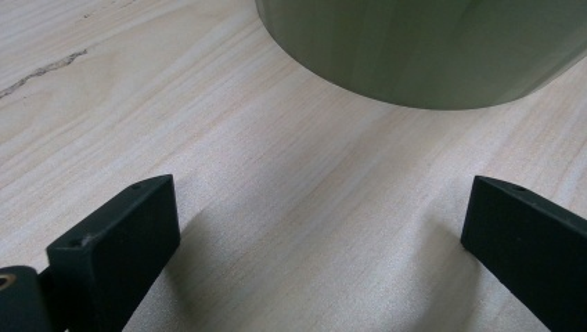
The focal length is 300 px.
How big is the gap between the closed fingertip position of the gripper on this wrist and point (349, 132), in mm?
24

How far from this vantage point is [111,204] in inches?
2.68

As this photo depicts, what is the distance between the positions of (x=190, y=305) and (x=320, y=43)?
9.9cm

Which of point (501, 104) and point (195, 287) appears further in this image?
point (501, 104)

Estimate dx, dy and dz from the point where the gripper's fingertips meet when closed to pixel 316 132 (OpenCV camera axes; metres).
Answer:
(-0.001, -0.021, 0.003)

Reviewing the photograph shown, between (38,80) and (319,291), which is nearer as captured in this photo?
(319,291)

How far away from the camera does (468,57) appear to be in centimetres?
9.4

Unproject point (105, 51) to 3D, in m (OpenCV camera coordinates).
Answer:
(-0.085, -0.052, 0.136)

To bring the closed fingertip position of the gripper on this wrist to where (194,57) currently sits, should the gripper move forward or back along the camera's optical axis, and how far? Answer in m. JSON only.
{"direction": "forward", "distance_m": 0.020}

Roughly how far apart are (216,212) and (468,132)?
0.100 m

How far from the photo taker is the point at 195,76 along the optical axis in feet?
0.423

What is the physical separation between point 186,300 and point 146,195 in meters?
0.038

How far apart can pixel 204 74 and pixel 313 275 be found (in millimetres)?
94

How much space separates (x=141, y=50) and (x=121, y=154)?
0.178 ft

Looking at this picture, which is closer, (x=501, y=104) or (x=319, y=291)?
(x=319, y=291)

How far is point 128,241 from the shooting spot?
0.063 metres

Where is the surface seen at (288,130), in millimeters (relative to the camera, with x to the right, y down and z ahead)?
(-2, -14, 116)

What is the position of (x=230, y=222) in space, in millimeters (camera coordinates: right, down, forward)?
(-21, 19, 100)

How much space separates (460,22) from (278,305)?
9.6 cm

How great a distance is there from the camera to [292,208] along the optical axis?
0.336ft

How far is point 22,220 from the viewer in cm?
10.0

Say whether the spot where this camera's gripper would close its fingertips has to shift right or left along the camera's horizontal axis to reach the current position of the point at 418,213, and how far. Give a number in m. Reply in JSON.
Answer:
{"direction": "right", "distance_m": 0.033}

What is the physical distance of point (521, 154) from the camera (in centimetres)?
11.2

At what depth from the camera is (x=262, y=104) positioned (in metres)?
0.122

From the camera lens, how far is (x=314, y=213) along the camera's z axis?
10.2 cm
